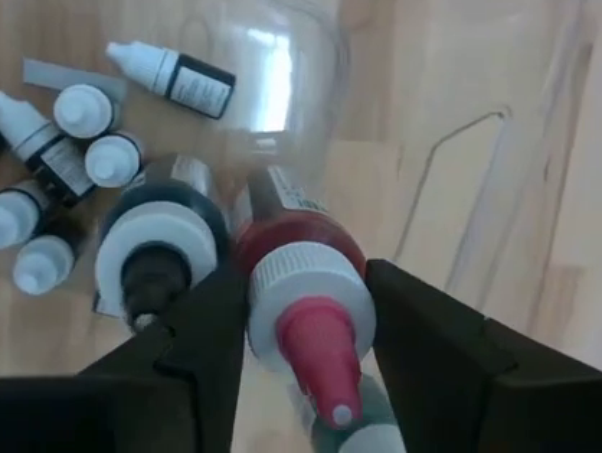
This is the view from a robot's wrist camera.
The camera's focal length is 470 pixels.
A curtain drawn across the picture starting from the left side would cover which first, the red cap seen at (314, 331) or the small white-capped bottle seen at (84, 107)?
the small white-capped bottle

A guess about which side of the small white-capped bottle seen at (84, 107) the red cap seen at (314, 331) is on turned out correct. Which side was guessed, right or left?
right

